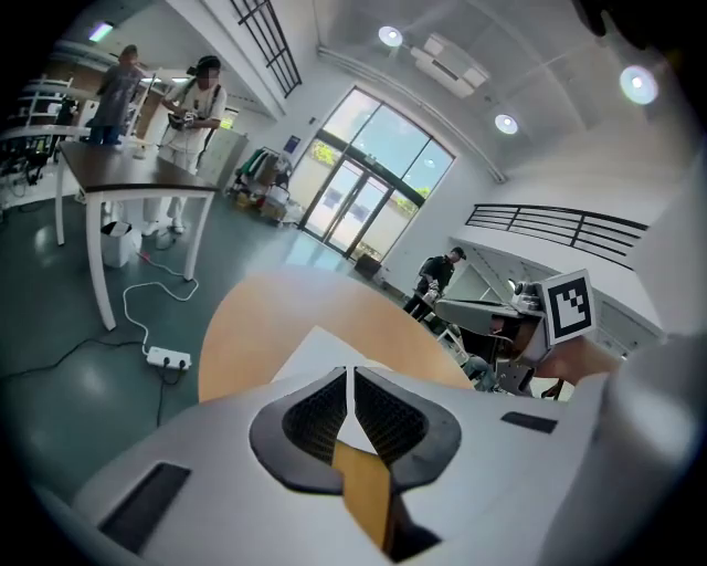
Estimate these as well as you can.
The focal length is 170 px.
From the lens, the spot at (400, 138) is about 3.44 m away.
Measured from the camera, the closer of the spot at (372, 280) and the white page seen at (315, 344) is the white page seen at (315, 344).
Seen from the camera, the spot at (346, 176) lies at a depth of 3.90 m.
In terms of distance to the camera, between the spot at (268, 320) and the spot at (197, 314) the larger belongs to the spot at (197, 314).
